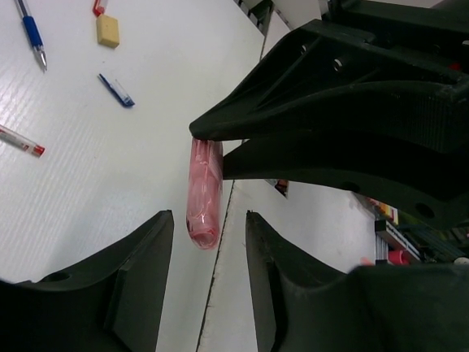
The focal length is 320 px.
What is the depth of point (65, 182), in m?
0.312
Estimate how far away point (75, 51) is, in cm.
34.9
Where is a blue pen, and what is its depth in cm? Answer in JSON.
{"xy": [31, 28], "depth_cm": 31.3}
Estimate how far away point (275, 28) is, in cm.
68.4
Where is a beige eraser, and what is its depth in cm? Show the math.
Location: (106, 23)
Opposite edges: (106, 15), (109, 47)
Span in the image = √((109 - 106)² + (47 - 15)²) = 32 px
True span ≈ 3.7 cm
Distance = focal length × true span / span in the image = 320 × 3.7 / 32 = 37.0 cm
